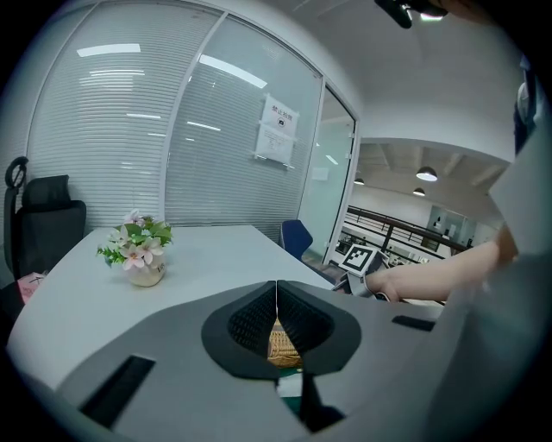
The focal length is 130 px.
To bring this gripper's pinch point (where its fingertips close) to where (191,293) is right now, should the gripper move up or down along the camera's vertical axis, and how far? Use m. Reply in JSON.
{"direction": "down", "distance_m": 0.152}

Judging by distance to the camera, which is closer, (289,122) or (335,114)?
(289,122)

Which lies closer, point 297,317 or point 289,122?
point 297,317

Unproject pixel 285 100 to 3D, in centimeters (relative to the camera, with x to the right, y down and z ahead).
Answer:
(8.7, -93.0, 81.9)

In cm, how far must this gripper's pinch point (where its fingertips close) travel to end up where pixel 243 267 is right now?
39.6

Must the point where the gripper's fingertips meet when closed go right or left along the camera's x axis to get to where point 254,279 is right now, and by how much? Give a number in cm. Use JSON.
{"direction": "left", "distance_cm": 7.5}

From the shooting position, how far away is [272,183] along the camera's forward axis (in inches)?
39.37

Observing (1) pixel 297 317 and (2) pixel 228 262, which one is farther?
(2) pixel 228 262

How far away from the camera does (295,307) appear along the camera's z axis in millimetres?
79

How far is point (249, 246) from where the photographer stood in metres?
0.633

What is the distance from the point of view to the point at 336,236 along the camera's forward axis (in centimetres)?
194.6

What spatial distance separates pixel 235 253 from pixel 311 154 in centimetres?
110.1

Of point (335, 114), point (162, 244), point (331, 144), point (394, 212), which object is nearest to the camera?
point (162, 244)

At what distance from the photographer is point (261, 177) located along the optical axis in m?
0.925

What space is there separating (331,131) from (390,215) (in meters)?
4.255

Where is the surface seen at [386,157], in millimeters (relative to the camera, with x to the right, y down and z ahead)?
(3676, -1989, 3237)

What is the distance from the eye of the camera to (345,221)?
86.10 inches

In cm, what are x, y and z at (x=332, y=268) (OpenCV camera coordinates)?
(97.9, 84.7, 199.9)

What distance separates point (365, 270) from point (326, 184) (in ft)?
6.442

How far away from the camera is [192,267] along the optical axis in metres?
0.396

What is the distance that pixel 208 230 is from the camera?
702 mm

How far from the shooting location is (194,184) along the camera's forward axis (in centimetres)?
67.5

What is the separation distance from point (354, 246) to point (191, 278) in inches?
18.32

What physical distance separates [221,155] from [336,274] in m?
2.203

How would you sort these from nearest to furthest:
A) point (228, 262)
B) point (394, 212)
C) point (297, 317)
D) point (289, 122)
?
point (297, 317)
point (228, 262)
point (289, 122)
point (394, 212)

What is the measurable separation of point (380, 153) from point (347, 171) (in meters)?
3.135

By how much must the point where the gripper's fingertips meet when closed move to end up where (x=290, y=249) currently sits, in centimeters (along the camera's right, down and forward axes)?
(11.0, 17.7, 82.5)
